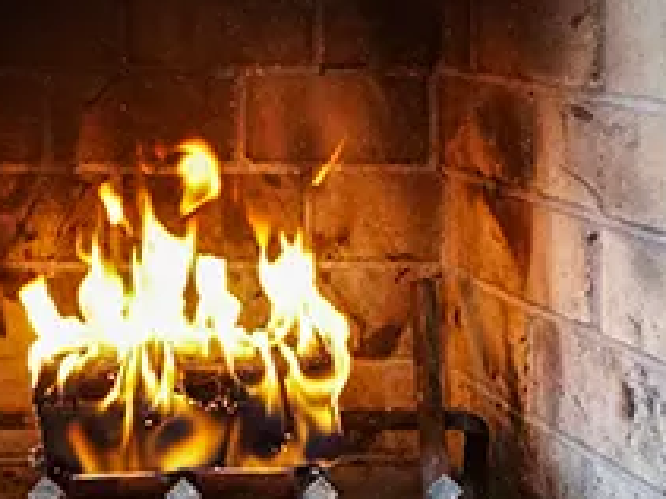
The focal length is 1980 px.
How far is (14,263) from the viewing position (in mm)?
2894

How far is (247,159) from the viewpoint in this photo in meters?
2.90

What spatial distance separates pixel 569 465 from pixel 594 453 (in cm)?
9

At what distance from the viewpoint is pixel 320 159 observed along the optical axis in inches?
115

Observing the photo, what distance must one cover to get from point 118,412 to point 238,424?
0.48ft

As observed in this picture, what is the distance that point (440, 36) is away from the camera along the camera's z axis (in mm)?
2898

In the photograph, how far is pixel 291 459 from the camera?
239 centimetres

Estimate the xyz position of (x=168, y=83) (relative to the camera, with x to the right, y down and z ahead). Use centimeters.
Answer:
(-24, -24, 287)

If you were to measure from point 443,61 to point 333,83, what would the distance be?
0.16 metres

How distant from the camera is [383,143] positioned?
292 cm

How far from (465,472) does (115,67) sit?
0.77m

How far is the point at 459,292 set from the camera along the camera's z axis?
114 inches

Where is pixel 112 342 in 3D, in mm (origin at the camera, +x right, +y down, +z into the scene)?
(-287, 121, 2551)

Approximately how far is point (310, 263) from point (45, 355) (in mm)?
439

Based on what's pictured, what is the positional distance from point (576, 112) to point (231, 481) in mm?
652

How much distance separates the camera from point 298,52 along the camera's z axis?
2882mm

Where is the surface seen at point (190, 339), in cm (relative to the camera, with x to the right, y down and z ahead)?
(-18, 12, 255)

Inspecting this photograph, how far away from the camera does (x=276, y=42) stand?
9.42 feet
